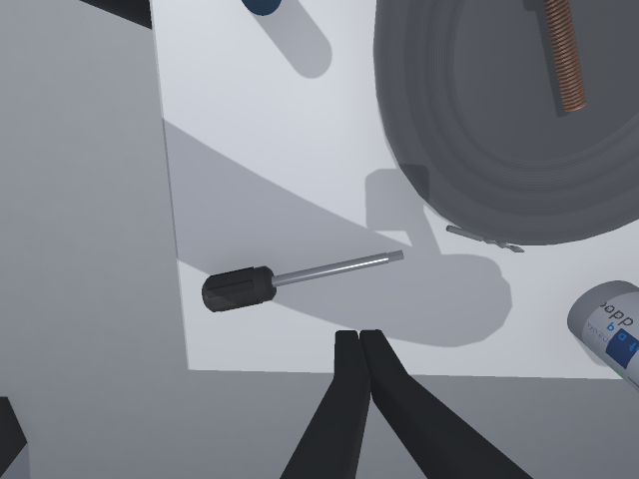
[INFO] range to the screwdriver seen at (265, 283) from gripper tips (cm): 8.9
[INFO] the spot at pixel (537, 154) left or right of hand: right
[INFO] shift to point the fingers at the drill bit seen at (475, 238) (cm; count right and down as positive): 8.8, -2.7
[INFO] jaw tip to the plate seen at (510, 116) distance (cm): 15.3
[INFO] EE-frame delta to the bolt (cm; positive means right and down and forward): 10.5, -12.3, 5.2
[INFO] side offset from the fingertips to the spot at pixel (306, 308) (cm; use signs: + is right): -2.4
[INFO] offset to the spot at pixel (275, 254), gripper frame (cm; use signs: + is right and down and forward): -4.4, -1.6, 9.4
